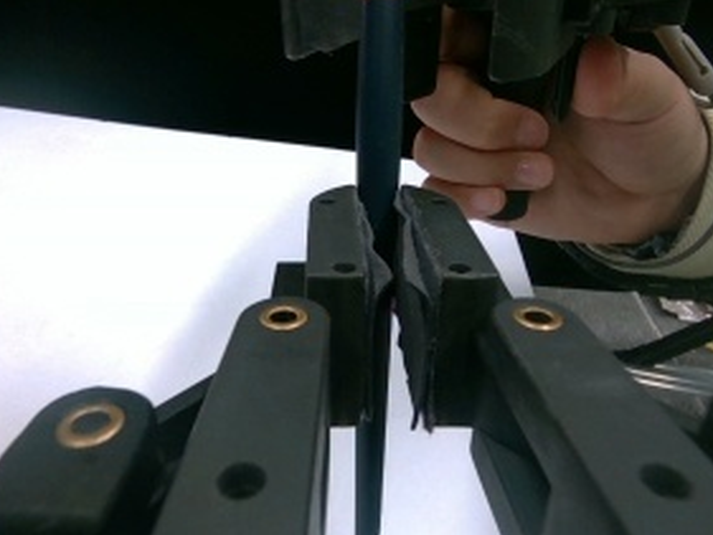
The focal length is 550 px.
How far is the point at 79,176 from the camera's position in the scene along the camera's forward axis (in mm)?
412

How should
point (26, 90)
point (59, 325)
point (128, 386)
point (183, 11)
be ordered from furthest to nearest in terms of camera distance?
1. point (26, 90)
2. point (183, 11)
3. point (59, 325)
4. point (128, 386)

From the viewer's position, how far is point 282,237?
0.368 metres

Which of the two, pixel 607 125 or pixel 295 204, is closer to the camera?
pixel 607 125

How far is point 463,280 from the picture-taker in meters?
0.077

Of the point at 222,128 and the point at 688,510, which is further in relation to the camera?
the point at 222,128

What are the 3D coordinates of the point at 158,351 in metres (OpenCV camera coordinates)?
(-0.093, 0.039, 0.257)

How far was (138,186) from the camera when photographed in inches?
16.14

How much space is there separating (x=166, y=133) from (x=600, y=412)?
530mm

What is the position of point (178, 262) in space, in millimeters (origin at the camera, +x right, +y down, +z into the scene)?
(-106, -3, 324)

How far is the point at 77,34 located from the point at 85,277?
832 millimetres

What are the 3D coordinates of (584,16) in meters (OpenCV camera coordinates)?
(0.055, -0.060, 0.131)

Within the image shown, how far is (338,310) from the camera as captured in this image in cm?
7.9

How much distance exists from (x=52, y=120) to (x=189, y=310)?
34.7cm

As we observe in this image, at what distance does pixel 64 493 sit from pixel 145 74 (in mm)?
1011

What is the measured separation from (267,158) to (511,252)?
0.230 metres

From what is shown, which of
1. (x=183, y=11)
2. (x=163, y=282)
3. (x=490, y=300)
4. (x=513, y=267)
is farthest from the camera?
(x=183, y=11)

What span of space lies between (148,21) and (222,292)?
775 millimetres

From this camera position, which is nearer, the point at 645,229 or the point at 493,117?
the point at 493,117

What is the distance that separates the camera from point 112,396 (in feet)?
0.199

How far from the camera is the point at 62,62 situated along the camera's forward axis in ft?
3.183

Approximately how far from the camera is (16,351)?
9.65 inches

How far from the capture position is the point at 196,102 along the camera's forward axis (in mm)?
927
